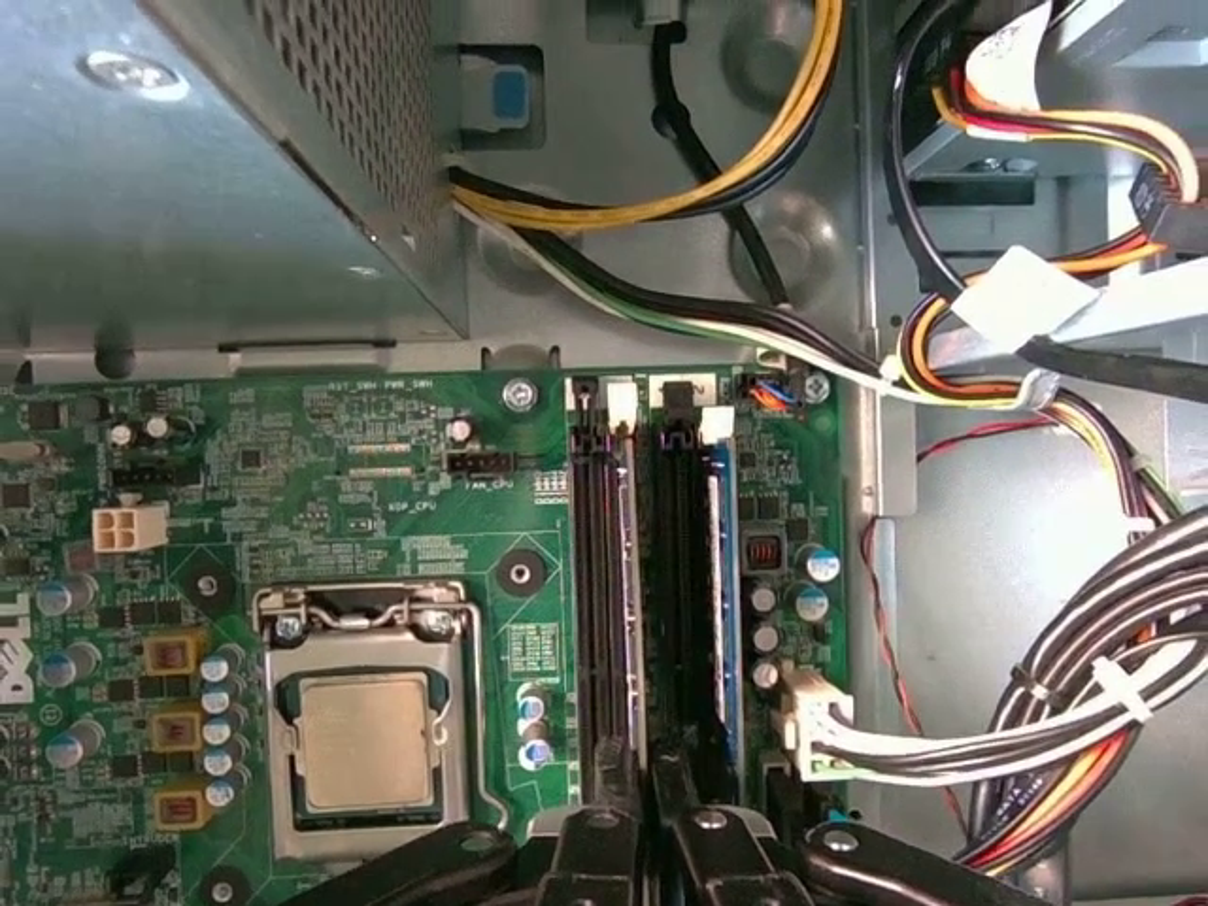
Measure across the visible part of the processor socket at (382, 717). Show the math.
True size ≈ 4.7 cm
Endpoints: (269, 728), (466, 710)
Size in pixels = sqrt((466 - 269)^2 + (728 - 710)^2) = 198 px
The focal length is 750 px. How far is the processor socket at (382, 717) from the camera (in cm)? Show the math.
Distance = focal length * true size / size in pixels = 750 * 4.7 / 198 = 17.8 cm
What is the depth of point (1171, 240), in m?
0.112
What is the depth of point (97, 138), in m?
0.063
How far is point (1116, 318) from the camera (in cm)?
10.8
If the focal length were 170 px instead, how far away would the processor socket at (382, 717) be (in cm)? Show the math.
Distance = focal length * true size / size in pixels = 170 * 4.7 / 198 = 4.0 cm
